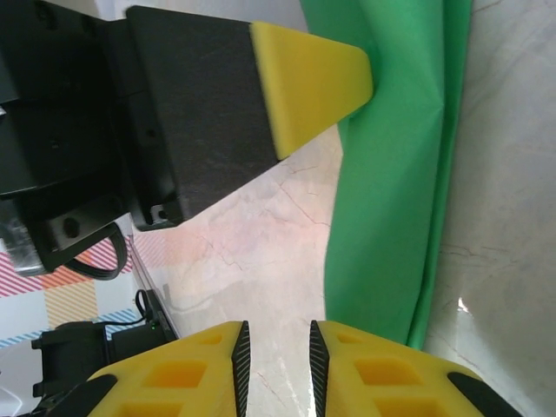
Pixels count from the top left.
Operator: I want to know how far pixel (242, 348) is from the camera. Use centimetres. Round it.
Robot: 8 cm
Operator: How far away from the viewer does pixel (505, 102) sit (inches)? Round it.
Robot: 3 in
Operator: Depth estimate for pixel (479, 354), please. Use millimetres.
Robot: 89 mm
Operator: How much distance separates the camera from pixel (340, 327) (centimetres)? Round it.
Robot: 8 cm
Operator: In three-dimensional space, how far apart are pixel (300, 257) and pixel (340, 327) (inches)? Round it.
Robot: 3 in
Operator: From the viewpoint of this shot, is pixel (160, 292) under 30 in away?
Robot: yes
